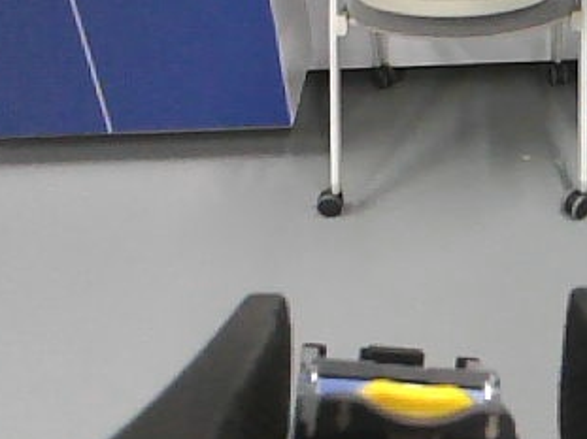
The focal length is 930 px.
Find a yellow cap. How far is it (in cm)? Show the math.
Location: (423, 402)
Endpoints: (362, 395), (472, 404)
Apparent size = √((472 - 362)² + (404 - 395)²) = 110 px
Actual size ≈ 1.3 cm
Depth = focal length × actual size / apparent size = 930 × 1.3 / 110 = 11.0 cm
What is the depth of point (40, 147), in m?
2.138
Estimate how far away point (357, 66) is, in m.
2.307
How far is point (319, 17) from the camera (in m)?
2.162
